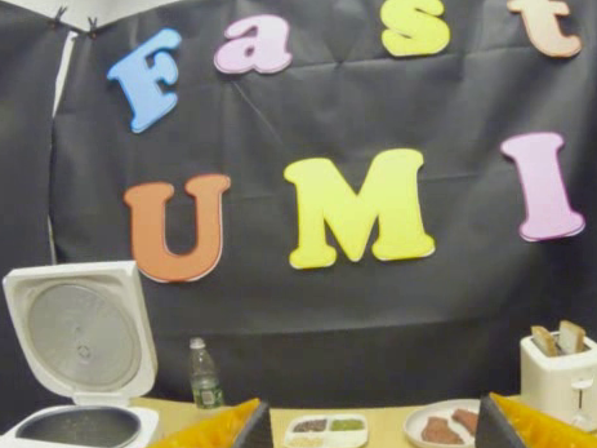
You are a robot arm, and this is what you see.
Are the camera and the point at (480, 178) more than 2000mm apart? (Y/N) N
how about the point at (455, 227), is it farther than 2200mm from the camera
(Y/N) N
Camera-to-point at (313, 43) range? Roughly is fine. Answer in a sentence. The z-distance from the camera to the point at (313, 43) is 1097mm.
